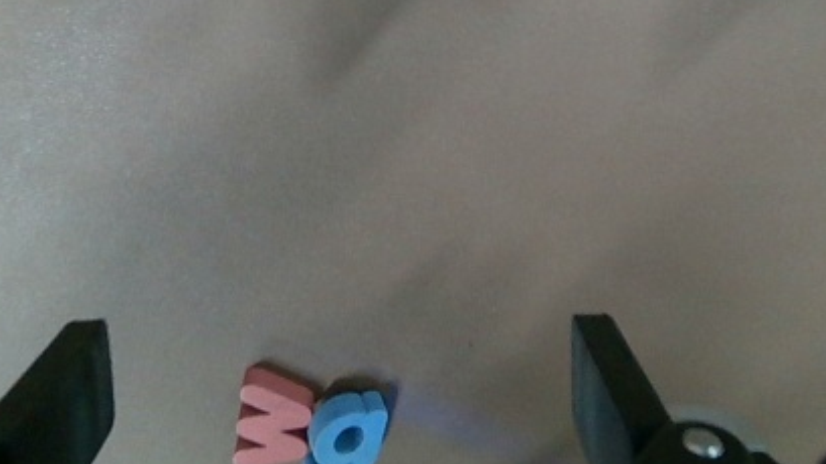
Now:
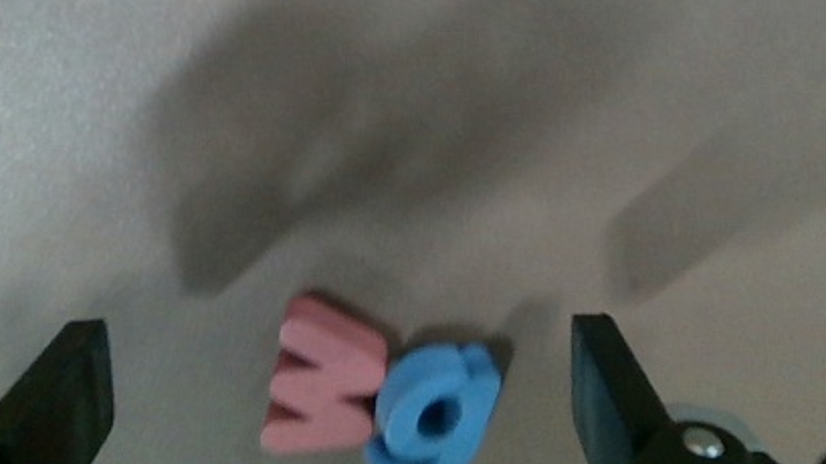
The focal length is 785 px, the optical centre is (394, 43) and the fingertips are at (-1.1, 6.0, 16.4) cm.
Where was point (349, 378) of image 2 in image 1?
[289, 418]
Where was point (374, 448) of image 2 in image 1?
[308, 461]
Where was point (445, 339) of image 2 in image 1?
[351, 389]
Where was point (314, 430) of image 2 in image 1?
[267, 453]
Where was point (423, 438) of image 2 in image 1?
[339, 453]
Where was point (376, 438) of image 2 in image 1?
[309, 455]
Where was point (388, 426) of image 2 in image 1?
[316, 447]
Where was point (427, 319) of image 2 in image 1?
[339, 374]
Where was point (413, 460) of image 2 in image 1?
out of view
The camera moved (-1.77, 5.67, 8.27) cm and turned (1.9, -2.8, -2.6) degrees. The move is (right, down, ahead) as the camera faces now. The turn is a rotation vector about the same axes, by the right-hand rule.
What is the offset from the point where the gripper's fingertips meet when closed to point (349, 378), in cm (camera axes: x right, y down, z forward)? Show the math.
In image 1: (289, 418)
Lens distortion: small
Without the rotation = (289, 418) rotated by (-1.9, 2.8, 2.6) degrees = (309, 444)
Parallax in y = 444 - 378 = 66 px
Pixels from centre = 444 - 43 = 401 px
Depth = (focal length · move down - pixels from centre · move ahead) / parallax = (785 · 5.67 - 401 · 8.27) / 66 = (4450.95 - 3316.27) / 66 = 1134.68 / 66 = 17.2 cm
Right of the camera = (x - centre x) · depth / focal length = (349 - 394) · 17.2 / 785 = -1.0 cm
Down from the camera = (y - centre y) · depth / focal length = (378 - 43) · 17.2 / 785 = 7.3 cm
From the fingertips = (right, down, depth) - fingertips = (-1.0, 7.3, 17.2) - (-1.1, 6.0, 16.4) = (0.1, 1.3, 0.8) cm
If I closed now, would that point be between the fingertips? maybe
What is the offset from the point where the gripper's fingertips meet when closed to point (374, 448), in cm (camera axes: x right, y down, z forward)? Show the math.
In image 1: (308, 461)
Lens distortion: small
Without the rotation = (308, 461) rotated by (-1.9, 2.8, 2.6) degrees = (326, 489)
Parallax in x = 326 - 374 = -48 px
Pixels from centre = 326 - 394 = -68 px
Depth = (focal length · move right - pixels from centre · move ahead) / parallax = (785 · (-1.77) - (-68) · 8.27) / (-48) = (-1389.45 - (-562.36)) / (-48) = -827.09 / (-48) = 17.2 cm
Right of the camera = (x - centre x) · depth / focal length = (374 - 394) · 17.2 / 785 = -0.4 cm
Down from the camera = (y - centre y) · depth / focal length = (448 - 43) · 17.2 / 785 = 8.9 cm
From the fingertips = (right, down, depth) - fingertips = (-0.4, 8.9, 17.2) - (-1.1, 6.0, 16.4) = (0.7, 2.9, 0.8) cm
If I closed now, would that point be between the fingertips? no
